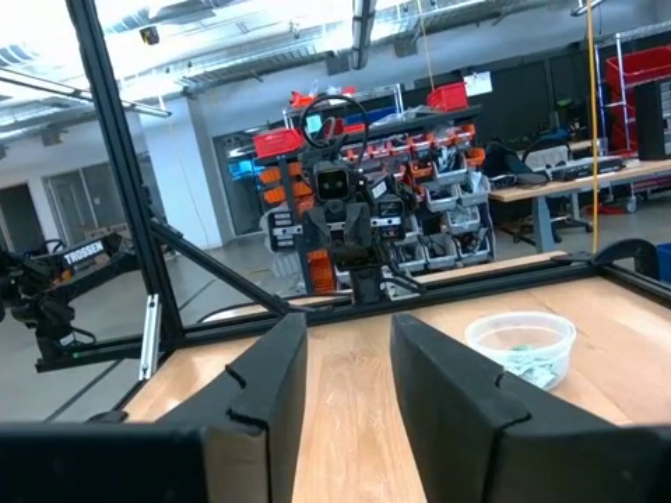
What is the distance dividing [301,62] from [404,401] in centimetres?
522.1

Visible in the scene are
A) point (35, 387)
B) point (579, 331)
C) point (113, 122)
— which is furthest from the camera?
point (35, 387)

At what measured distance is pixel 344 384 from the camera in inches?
21.95

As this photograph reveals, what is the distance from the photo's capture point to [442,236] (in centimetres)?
228.7

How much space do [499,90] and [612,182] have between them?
2052mm

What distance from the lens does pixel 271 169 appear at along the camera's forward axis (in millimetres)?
2736

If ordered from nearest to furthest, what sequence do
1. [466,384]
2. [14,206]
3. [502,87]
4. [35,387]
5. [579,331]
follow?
[466,384] → [579,331] → [35,387] → [502,87] → [14,206]

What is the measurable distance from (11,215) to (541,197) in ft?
16.956

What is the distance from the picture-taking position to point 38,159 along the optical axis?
15.778 ft

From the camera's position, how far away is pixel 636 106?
91.31 inches

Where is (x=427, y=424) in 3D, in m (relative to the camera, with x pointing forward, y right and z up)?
(0.084, 0.017, -0.032)

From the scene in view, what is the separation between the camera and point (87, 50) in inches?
27.32

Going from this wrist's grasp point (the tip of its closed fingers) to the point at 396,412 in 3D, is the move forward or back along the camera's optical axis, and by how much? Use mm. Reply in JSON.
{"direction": "forward", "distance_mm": 368}

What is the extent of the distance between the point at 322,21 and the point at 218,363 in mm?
4662

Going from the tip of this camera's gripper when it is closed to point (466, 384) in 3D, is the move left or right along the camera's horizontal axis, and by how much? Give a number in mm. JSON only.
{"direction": "right", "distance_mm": 18}

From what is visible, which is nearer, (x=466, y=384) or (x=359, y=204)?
(x=466, y=384)

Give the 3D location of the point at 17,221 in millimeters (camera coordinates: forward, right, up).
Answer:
(4726, -3516, 335)

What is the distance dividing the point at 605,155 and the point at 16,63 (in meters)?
4.731

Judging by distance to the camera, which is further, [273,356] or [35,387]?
[35,387]

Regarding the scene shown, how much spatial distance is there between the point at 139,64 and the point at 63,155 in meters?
1.380

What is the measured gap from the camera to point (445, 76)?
4660 mm

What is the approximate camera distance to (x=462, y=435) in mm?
71

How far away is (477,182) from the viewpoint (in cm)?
217.0

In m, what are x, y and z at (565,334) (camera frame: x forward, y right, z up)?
(0.499, 0.244, -0.089)

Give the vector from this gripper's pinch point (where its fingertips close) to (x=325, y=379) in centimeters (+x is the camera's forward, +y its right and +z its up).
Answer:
(46.9, -1.6, -14.4)

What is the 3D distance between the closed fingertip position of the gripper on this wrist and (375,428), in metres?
0.384

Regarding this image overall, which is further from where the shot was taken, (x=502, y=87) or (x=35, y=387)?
(x=502, y=87)
